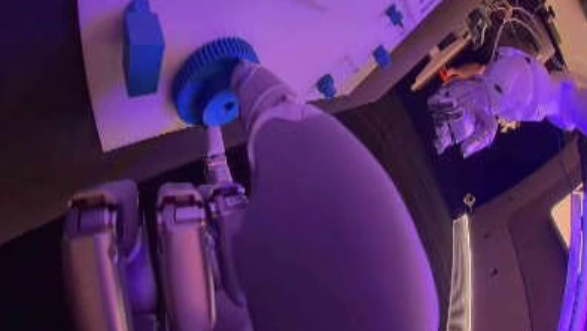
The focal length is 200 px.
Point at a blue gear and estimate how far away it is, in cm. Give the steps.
Position in the image: (213, 79)
Edges: (193, 124), (230, 37)
Span in pixels = √((230 - 193)² + (124 - 37)²) = 95 px
Physical span ≈ 5.3 cm
Depth = focal length · physical span / span in pixels = 200 · 5.3 / 95 = 11.2 cm
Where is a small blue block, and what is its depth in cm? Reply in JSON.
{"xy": [143, 45], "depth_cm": 5.3}
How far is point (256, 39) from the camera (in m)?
0.117
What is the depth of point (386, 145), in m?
1.297
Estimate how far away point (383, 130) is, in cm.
136.8
